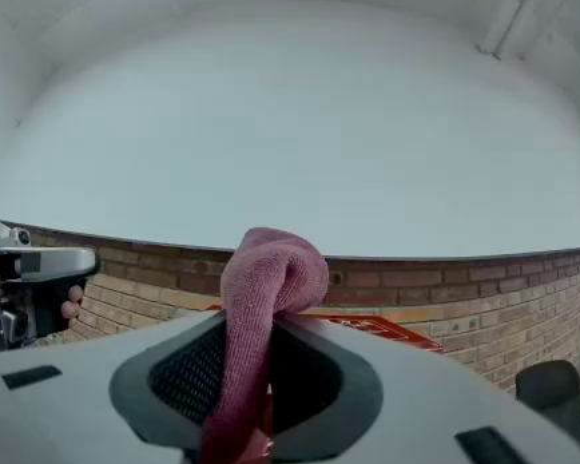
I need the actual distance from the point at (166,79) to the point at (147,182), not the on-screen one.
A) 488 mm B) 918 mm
A
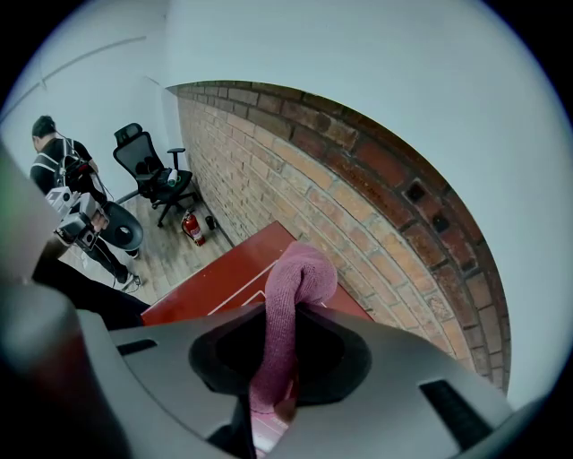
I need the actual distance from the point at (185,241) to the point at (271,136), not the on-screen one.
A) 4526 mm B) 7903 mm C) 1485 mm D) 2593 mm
C
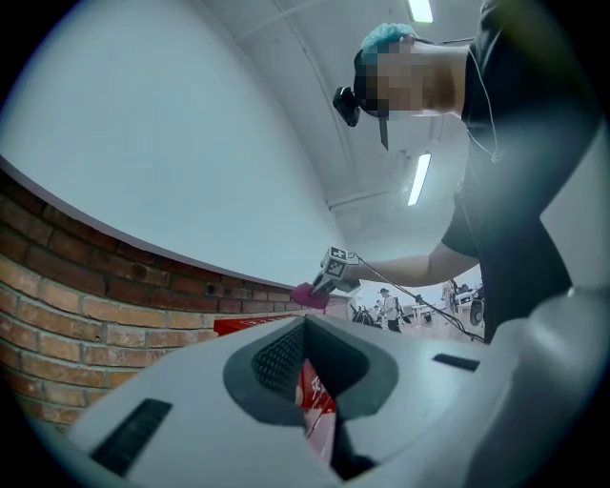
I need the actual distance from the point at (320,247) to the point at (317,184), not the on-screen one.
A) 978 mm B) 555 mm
A
